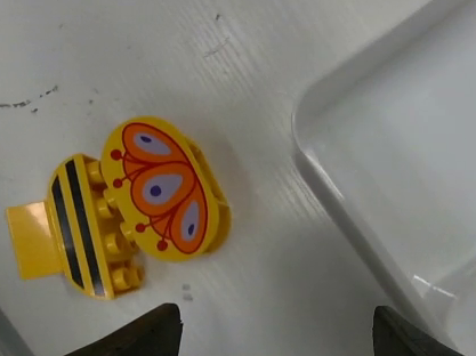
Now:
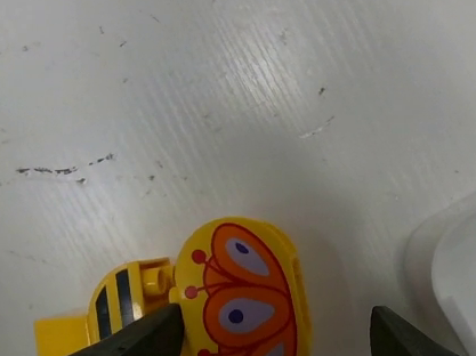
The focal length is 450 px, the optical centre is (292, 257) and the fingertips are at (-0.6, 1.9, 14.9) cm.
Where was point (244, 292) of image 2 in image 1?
[157, 171]
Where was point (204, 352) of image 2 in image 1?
[140, 225]
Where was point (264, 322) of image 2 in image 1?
[177, 189]
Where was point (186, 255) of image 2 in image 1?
[107, 155]
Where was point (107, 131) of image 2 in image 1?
[51, 68]
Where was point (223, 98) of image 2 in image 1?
[141, 31]
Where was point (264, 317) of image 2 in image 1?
[176, 185]
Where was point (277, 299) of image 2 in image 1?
[182, 169]
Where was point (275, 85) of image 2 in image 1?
[180, 15]
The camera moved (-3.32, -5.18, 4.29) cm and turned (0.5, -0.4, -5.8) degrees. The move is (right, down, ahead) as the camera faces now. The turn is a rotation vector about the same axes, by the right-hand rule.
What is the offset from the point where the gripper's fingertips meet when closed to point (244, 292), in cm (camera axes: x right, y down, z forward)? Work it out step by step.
Same point in image 1: (157, 171)
Lens distortion: small
Corrected for the turn = (157, 171) rotated by (-0.5, 0.4, 5.8) degrees = (170, 162)
Shift in y = 162 − 292 = -130 px
Pixels from centre = 162 − 257 = -95 px
Depth = (focal length × move down − pixels from centre × move ahead) ÷ shift = (450 × (-5.18) − (-95) × 4.29) ÷ (-130) = (-2331 − (-407.55)) ÷ (-130) = -1923.45 ÷ (-130) = 14.8 cm
Right of the camera = (x − centre x) × depth ÷ focal length = (244 − 292) × 14.8 ÷ 450 = -1.6 cm
Down from the camera = (y − centre y) × depth ÷ focal length = (292 − 257) × 14.8 ÷ 450 = 1.2 cm
Offset = (right, down, depth) − fingertips = (-1.6, 1.2, 14.8) − (-0.6, 1.9, 14.9) = (-1.0, -0.7, -0.1) cm
Would closing now pinch that exact spot? maybe
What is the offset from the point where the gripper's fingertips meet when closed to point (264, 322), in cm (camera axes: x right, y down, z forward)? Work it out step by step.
Same point in image 1: (177, 189)
Lens distortion: small
Corrected for the turn = (177, 189) rotated by (-0.5, 0.4, 5.8) degrees = (188, 182)
Shift in y = 182 − 322 = -140 px
Pixels from centre = 182 − 257 = -75 px
Depth = (focal length × move down − pixels from centre × move ahead) ÷ shift = (450 × (-5.18) − (-75) × 4.29) ÷ (-140) = (-2331 − (-321.75)) ÷ (-140) = -2009.25 ÷ (-140) = 14.4 cm
Right of the camera = (x − centre x) × depth ÷ focal length = (264 − 292) × 14.4 ÷ 450 = -0.9 cm
Down from the camera = (y − centre y) × depth ÷ focal length = (322 − 257) × 14.4 ÷ 450 = 2.1 cm
Offset = (right, down, depth) − fingertips = (-0.9, 2.1, 14.4) − (-0.6, 1.9, 14.9) = (-0.3, 0.2, -0.5) cm
Would closing now pinch that exact spot? yes
